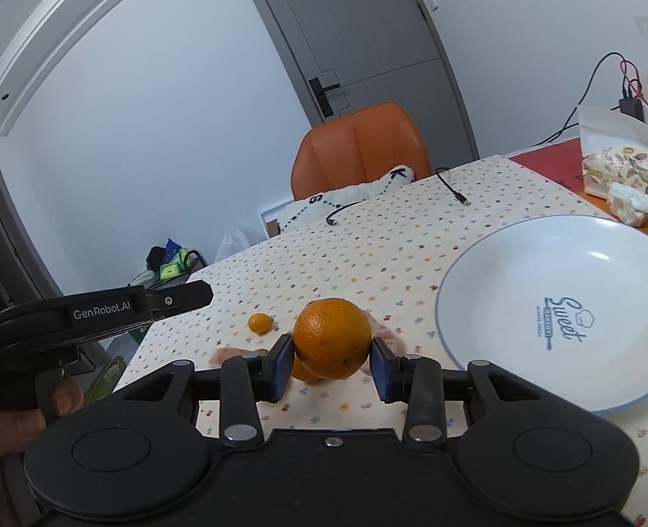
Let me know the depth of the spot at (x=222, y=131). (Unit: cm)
163.7 centimetres
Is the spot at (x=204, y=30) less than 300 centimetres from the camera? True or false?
True
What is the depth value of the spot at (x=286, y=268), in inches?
19.0 inches
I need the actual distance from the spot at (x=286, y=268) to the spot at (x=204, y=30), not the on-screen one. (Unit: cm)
171.8 centimetres
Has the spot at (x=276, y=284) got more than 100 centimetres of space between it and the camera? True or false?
False
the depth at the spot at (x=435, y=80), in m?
1.479 metres
